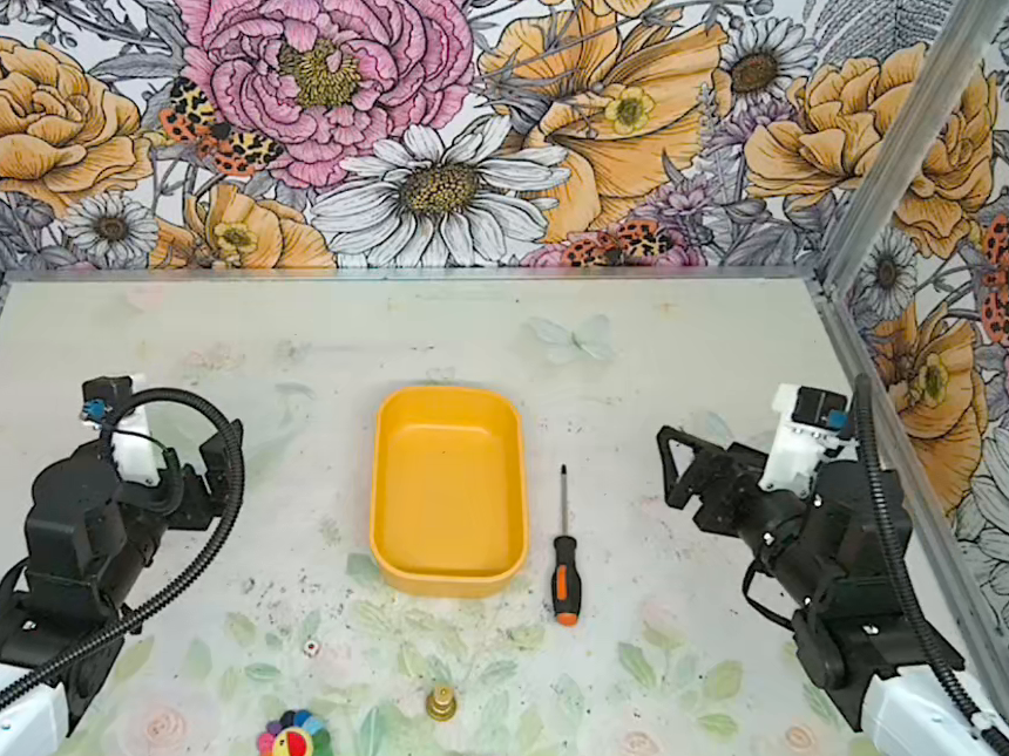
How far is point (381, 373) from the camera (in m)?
1.14
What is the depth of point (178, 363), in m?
1.14
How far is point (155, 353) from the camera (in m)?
1.16
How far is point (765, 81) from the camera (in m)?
1.06
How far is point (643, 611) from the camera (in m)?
0.93
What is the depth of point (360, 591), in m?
0.94
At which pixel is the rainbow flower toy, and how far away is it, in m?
(295, 749), 0.823 m
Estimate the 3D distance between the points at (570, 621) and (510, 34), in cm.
64.6
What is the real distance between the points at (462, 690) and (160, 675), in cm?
30.1
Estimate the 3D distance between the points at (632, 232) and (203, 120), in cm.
59.8
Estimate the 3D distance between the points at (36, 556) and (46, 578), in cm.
2.1
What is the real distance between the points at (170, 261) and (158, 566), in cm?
48.5
